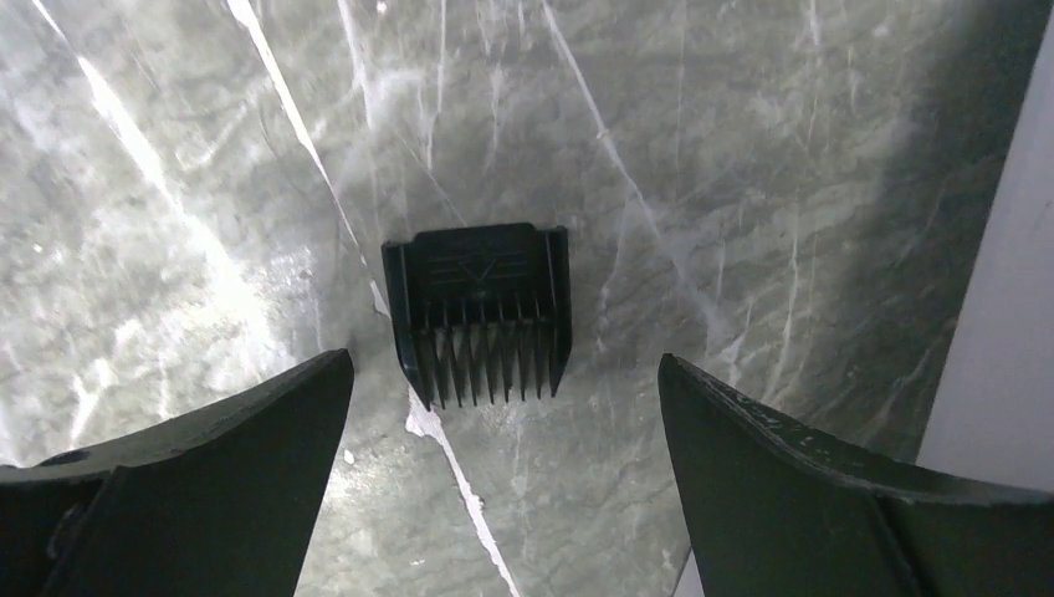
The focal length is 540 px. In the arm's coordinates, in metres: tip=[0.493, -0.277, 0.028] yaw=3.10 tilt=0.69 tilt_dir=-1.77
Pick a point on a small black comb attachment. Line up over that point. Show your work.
Small black comb attachment: at (477, 279)
Where the gripper would land: (501, 355)
Error right in the image ≈ -0.006 m
Error up in the image ≈ 0.023 m
Image right, in the arm's axes = (cos(yaw), sin(yaw)) = (cos(3.10), sin(3.10)) = (-0.999, 0.042)
Image up, in the arm's axes = (-sin(yaw), cos(yaw)) = (-0.042, -0.999)
Move = error right × image right + error up × image up = -0.006 × (-0.999, 0.042) + 0.023 × (-0.042, -0.999) = (0.005, -0.023) m
Target = tip + move = (0.493, -0.277) + (0.005, -0.023) = (0.498, -0.300) m
Distance to move = √(0.005² + (-0.023)²) = 0.024 m
Lined up before the move (within 0.02 m)? 0.024 ≥ 0.02, so no
